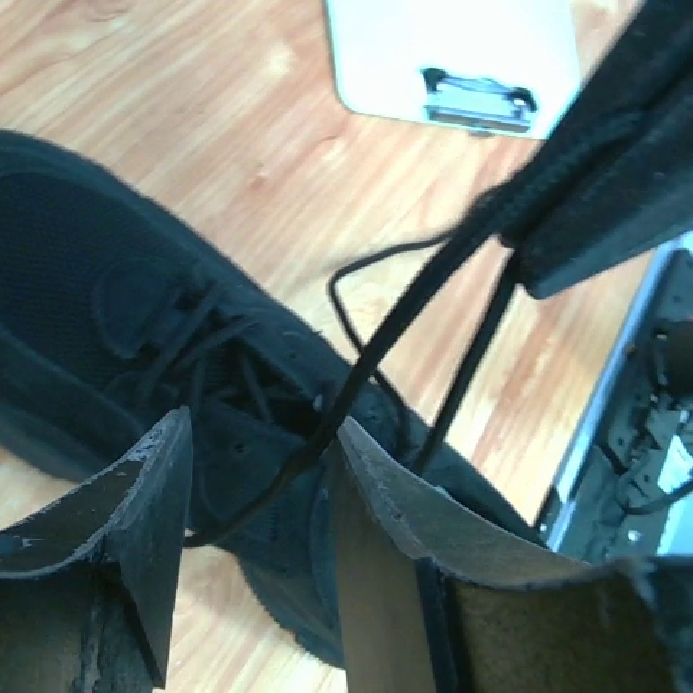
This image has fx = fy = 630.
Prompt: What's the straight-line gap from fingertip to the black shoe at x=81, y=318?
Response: 6.1cm

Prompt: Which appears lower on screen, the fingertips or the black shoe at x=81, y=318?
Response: the fingertips

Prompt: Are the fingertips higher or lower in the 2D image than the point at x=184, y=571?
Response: higher

